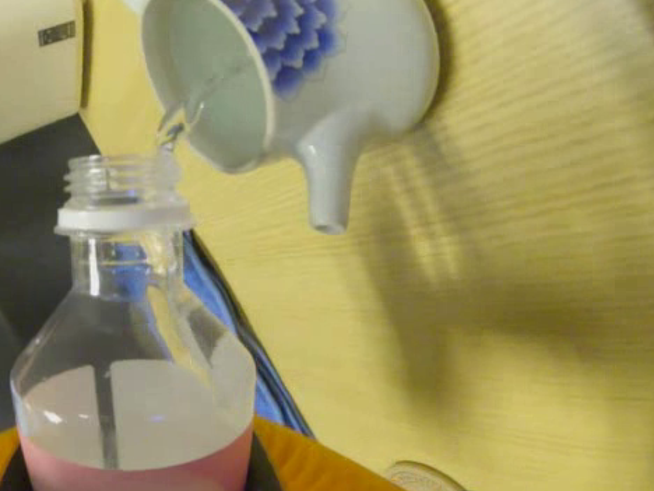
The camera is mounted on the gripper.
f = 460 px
does the spot at pixel [154, 18] sit closer to the lens than the bottle near [134, 448] does
No
Checking: how far is the open teapot near [292, 63] from my camera right now? In cm, please. Digits only.
9.4
What's the distance from my viewpoint to the spot at pixel [62, 284]? In cm, please. Digits only.
43.2
So is the spot at pixel [397, 76] further from the camera than 20 cm, would you say?
No
How far is the spot at pixel [158, 162] from where the picture was taken? In cm, please. Digits only.
9.4
